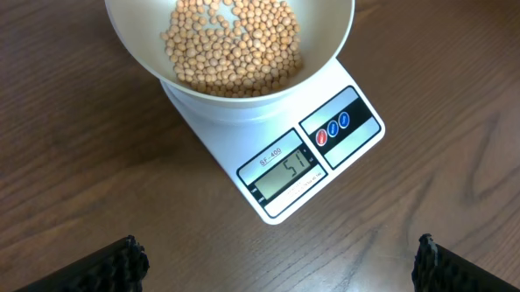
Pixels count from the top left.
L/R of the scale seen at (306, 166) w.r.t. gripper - right
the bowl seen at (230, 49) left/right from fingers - 44 mm to the left
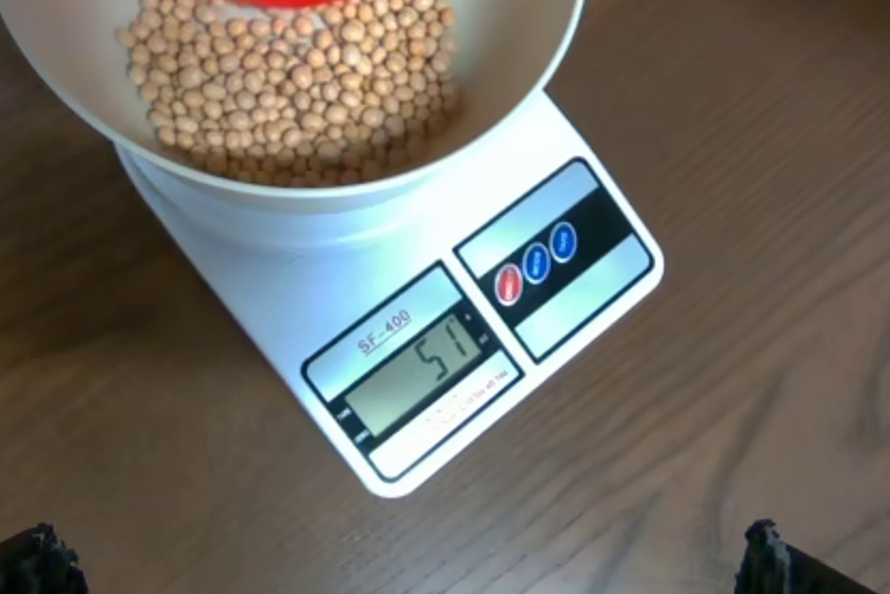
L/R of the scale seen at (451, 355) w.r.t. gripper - right
